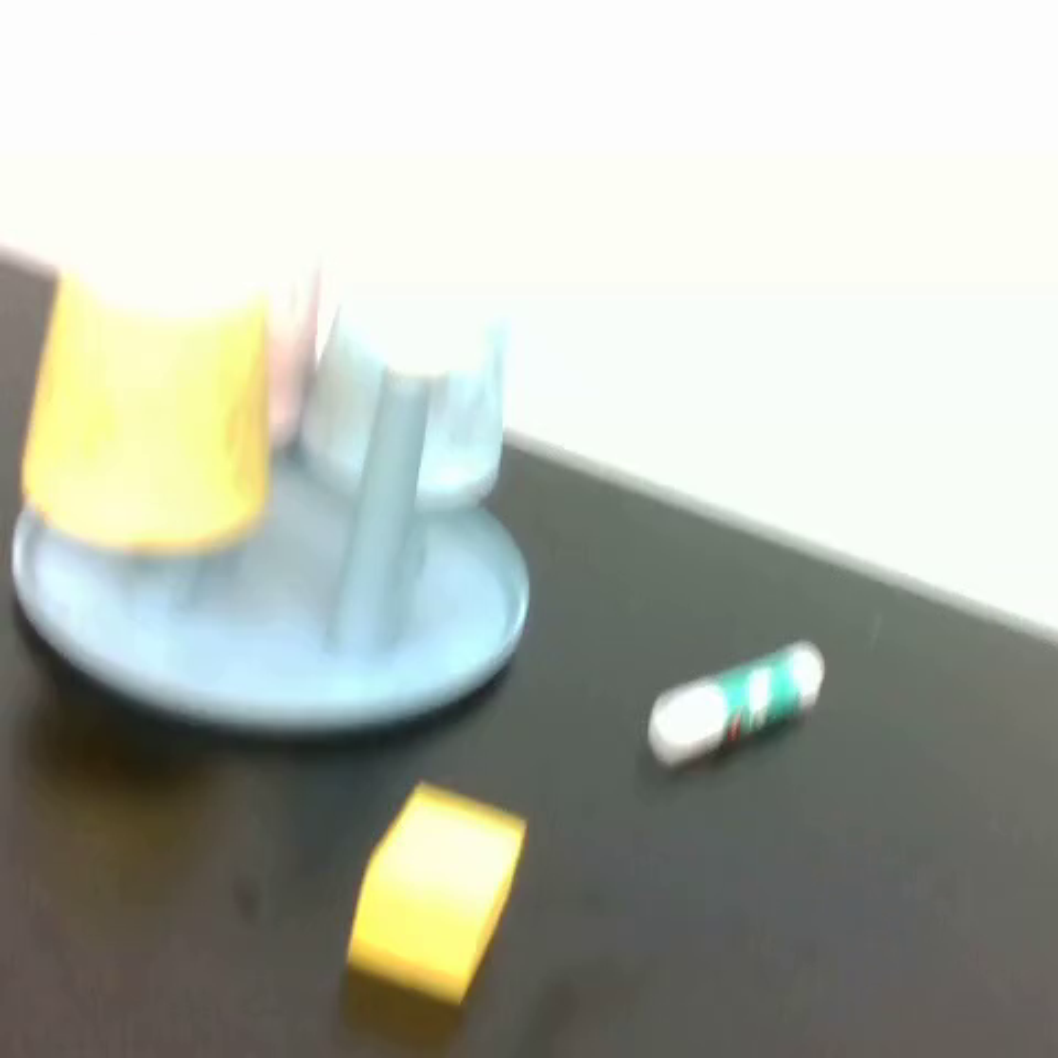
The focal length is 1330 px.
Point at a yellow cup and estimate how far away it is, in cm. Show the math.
Pixel: (144, 415)
Edges: (136, 552), (165, 302)
Size in pixels = sqrt((165 - 136)^2 + (552 - 302)^2) = 252 px
Real size: about 7.5 cm
Depth = focal length * real size / size in pixels = 1330 * 7.5 / 252 = 39.6 cm
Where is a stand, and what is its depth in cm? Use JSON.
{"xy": [444, 642], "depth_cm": 47.3}
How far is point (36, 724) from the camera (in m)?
0.398
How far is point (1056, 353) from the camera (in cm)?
57.9
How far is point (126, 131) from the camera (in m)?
0.642
